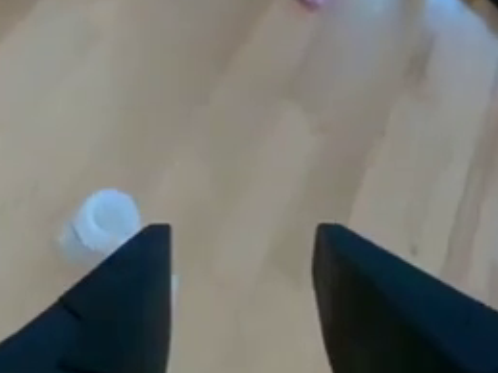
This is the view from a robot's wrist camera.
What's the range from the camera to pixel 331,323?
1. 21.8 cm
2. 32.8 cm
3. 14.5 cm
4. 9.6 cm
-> 4
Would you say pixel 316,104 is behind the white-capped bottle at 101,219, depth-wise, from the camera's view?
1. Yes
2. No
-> 1
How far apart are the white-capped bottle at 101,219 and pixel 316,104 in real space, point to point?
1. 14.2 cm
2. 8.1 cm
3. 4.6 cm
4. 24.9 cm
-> 4
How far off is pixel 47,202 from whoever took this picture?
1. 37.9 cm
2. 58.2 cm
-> 1
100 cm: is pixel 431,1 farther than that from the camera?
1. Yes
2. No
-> 2
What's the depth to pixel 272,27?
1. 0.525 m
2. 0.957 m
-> 1
